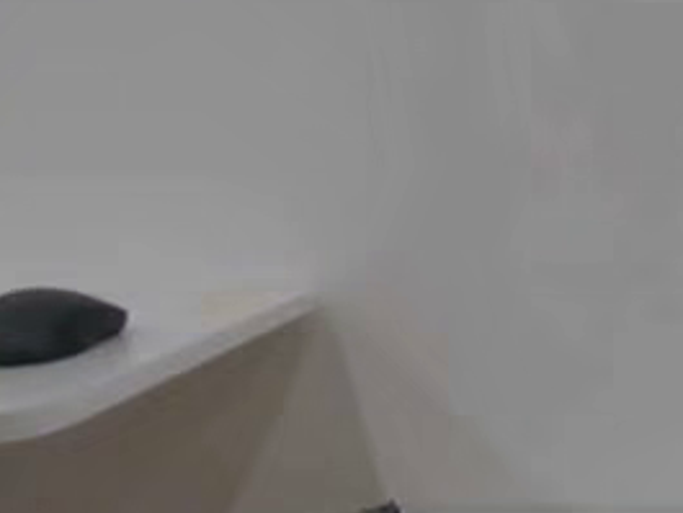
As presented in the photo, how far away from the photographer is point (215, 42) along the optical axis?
729 mm

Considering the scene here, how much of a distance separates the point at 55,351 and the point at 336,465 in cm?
29.0

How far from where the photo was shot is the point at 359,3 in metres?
0.685

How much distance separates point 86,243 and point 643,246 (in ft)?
1.563

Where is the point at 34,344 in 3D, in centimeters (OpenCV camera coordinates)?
(-17.6, 5.3, 55.0)

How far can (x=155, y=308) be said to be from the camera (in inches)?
27.51

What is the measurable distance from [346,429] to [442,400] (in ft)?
0.297

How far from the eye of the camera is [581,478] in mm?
684

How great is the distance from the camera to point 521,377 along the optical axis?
0.688 meters

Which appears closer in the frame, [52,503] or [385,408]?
[385,408]

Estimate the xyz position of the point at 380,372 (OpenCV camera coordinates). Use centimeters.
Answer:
(3.4, 9.9, 72.9)

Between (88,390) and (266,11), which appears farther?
(266,11)

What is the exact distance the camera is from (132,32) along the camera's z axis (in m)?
0.751

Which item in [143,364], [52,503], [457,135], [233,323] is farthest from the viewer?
[52,503]

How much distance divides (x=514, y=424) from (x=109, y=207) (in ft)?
1.281

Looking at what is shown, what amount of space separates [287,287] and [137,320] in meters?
0.133

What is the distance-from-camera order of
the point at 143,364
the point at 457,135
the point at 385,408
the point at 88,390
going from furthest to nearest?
the point at 385,408 > the point at 457,135 > the point at 143,364 > the point at 88,390

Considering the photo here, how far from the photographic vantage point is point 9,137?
31.72 inches

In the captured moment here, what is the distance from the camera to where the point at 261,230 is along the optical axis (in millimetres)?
743

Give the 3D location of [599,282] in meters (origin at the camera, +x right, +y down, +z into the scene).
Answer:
(0.205, 0.020, 0.654)

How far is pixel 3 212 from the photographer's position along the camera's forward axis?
82.1cm

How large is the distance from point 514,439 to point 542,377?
0.061m

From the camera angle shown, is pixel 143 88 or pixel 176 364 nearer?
pixel 176 364
